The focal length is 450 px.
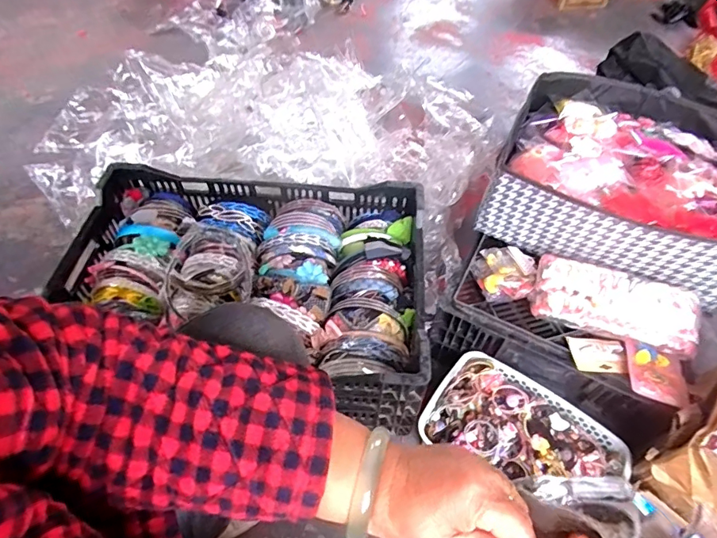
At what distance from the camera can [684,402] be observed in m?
0.628

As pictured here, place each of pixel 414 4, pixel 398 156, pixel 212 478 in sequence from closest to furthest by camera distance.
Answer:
pixel 212 478
pixel 398 156
pixel 414 4

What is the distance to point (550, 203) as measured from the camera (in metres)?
0.685

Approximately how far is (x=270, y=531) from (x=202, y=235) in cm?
50.0

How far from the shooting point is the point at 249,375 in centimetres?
31.2

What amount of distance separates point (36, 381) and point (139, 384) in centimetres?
5.7

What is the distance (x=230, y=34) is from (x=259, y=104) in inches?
26.33

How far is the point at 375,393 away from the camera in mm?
670

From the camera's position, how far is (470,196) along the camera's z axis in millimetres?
1154

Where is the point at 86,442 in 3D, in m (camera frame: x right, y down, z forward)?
(-0.164, 0.104, 0.280)

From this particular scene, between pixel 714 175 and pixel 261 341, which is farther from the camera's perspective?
pixel 714 175

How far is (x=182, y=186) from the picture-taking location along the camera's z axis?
91.1 cm

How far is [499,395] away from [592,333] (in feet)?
0.590

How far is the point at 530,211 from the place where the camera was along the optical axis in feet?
2.390

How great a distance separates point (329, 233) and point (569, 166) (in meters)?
0.426

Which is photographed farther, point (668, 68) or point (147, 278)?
point (668, 68)

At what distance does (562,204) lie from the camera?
0.676 meters

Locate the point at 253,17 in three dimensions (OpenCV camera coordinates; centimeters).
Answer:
(-37.1, -89.3, 157.4)

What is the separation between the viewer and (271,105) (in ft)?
3.483

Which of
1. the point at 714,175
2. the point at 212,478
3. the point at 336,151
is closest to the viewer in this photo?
the point at 212,478

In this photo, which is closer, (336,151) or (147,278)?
(147,278)

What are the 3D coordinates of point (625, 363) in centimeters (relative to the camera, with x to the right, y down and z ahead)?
(40.7, 14.3, 69.2)

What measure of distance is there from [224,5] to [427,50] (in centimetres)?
84.3
